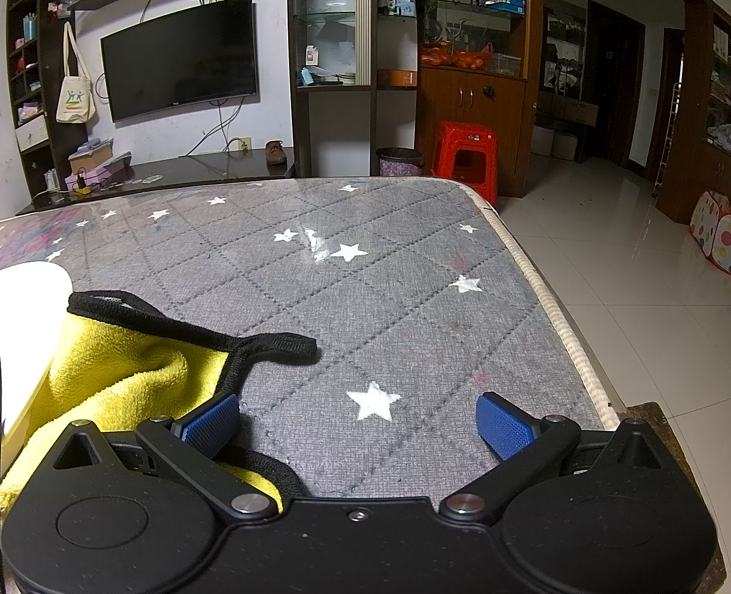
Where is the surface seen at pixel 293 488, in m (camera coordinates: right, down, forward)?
(-0.026, 0.070, 0.120)

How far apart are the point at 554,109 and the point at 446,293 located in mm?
3725

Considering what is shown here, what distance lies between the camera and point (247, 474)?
124 mm

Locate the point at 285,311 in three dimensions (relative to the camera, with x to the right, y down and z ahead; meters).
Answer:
(-0.045, 0.008, 0.204)

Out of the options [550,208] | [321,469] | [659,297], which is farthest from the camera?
[550,208]

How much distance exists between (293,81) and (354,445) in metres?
1.72

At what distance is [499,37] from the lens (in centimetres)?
178.5

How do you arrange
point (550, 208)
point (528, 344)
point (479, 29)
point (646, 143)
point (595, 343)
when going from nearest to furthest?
point (528, 344) → point (595, 343) → point (479, 29) → point (550, 208) → point (646, 143)

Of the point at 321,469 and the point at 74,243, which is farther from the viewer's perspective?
the point at 74,243

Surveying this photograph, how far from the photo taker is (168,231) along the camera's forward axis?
29.3 cm

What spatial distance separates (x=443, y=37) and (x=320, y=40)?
2.507 feet

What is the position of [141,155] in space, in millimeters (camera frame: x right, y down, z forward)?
(-1491, -954, 1988)

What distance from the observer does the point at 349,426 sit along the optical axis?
0.471 feet

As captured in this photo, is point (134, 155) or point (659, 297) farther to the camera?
point (134, 155)

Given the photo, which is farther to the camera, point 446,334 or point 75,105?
point 75,105

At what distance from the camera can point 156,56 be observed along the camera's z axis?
156.7 cm

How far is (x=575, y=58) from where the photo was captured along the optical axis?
9.671 feet

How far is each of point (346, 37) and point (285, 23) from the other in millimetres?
380

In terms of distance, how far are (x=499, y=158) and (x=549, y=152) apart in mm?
1455

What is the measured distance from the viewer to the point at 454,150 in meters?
1.71

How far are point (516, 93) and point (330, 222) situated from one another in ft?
7.02

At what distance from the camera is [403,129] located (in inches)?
75.39

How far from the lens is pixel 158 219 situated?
315 mm
